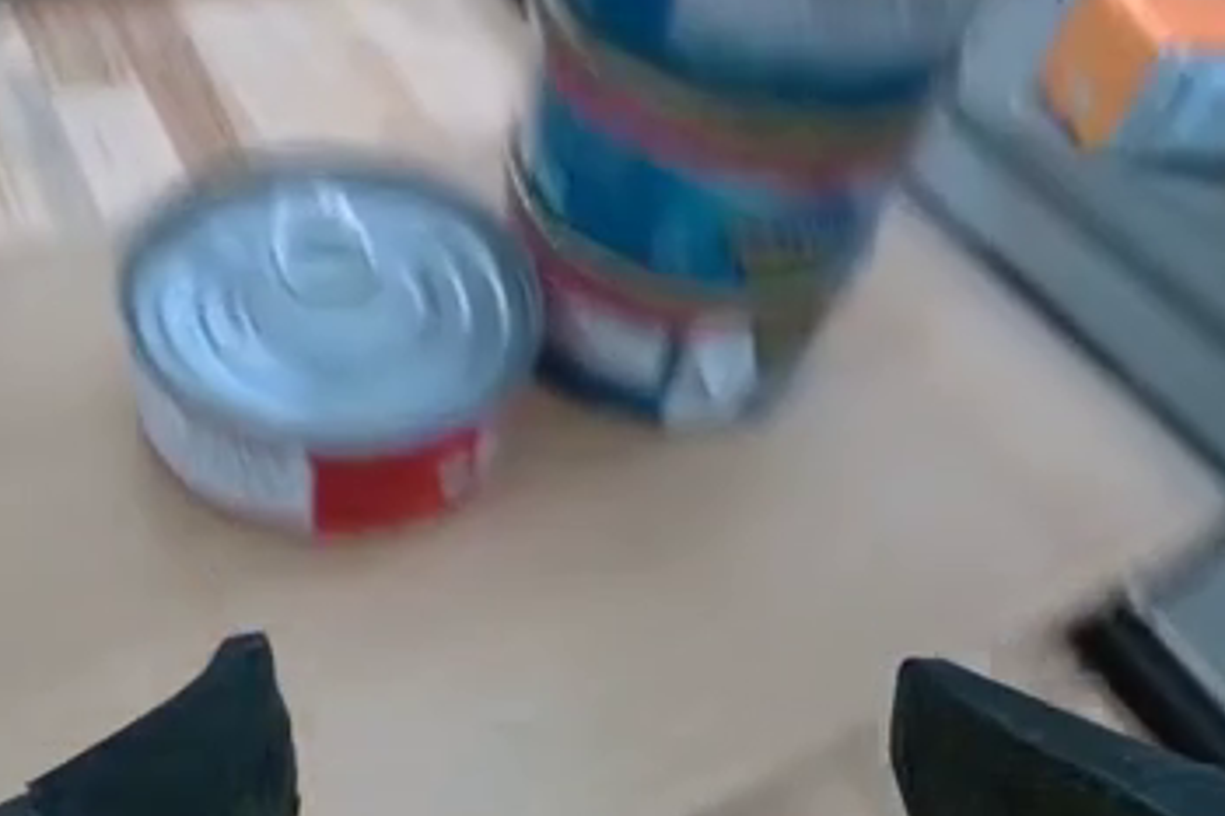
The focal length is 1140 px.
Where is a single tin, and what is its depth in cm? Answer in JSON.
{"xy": [330, 323], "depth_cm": 23.1}
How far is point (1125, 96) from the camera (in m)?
2.172
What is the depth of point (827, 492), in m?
0.261
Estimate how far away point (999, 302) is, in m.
0.311
